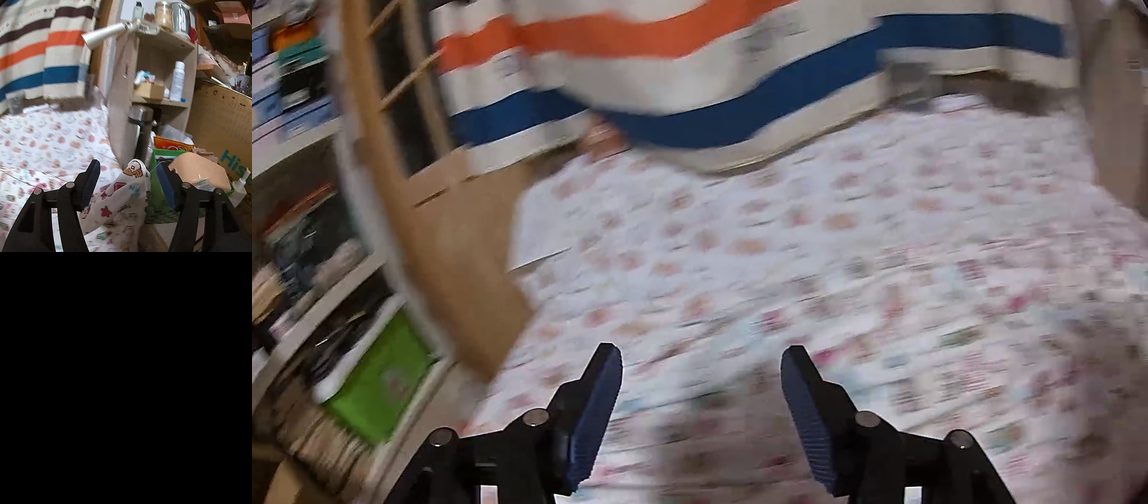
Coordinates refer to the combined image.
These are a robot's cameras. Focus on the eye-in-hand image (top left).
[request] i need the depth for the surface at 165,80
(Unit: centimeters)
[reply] 51.3 cm
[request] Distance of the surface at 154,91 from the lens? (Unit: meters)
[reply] 0.316 m
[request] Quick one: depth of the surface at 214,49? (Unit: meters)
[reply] 0.514 m
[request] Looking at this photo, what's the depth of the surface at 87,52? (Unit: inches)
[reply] 13.5 in
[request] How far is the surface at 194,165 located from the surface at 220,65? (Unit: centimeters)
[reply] 64.6 cm
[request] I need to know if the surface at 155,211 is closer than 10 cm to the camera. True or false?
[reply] False
